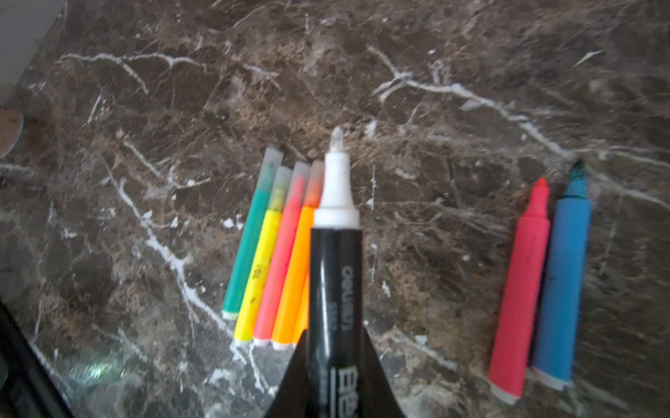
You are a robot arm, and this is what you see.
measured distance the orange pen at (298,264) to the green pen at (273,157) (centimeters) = 8.9
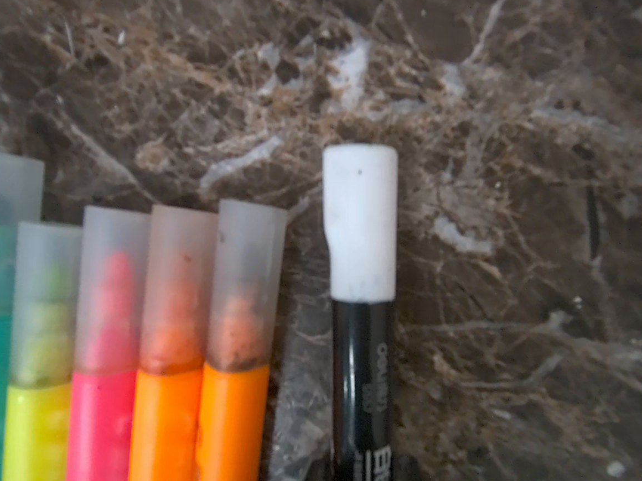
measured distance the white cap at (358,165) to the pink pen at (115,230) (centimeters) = 5.8
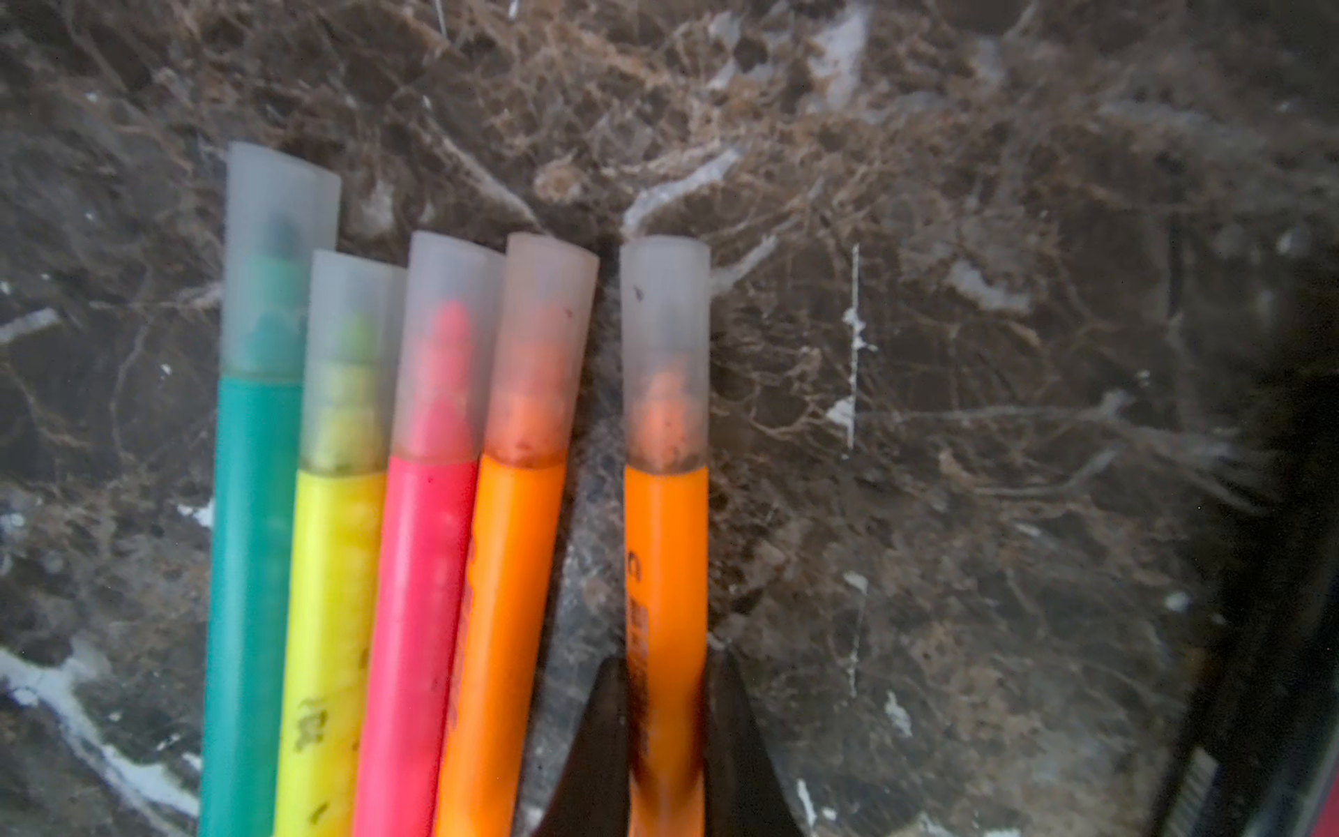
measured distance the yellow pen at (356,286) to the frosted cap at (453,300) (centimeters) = 1.6
